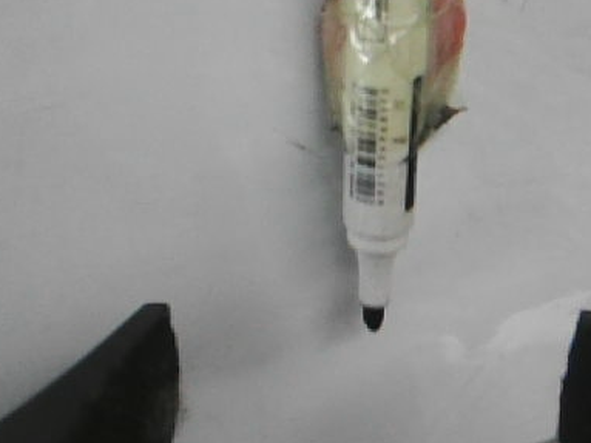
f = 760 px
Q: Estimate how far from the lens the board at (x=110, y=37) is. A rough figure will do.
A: ~15 centimetres.
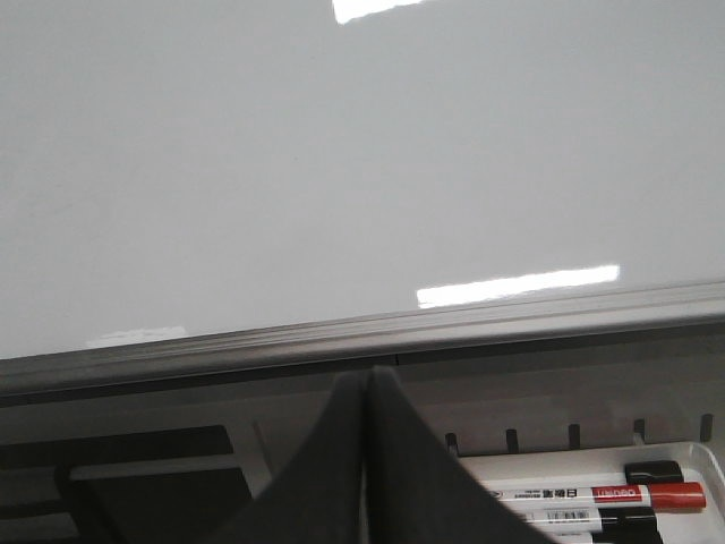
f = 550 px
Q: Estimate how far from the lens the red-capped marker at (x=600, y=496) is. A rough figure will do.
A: ~35 centimetres.
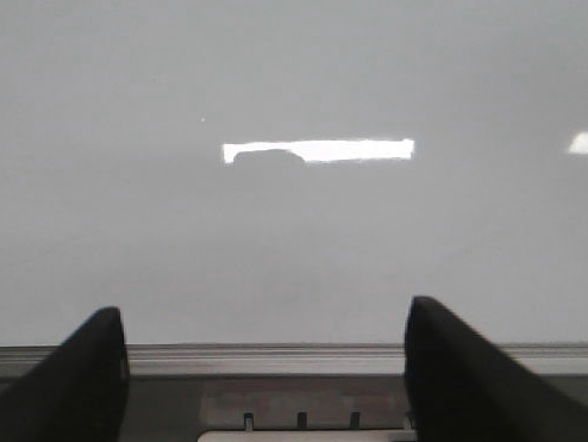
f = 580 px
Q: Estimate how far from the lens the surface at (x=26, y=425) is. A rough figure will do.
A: ~7 centimetres.
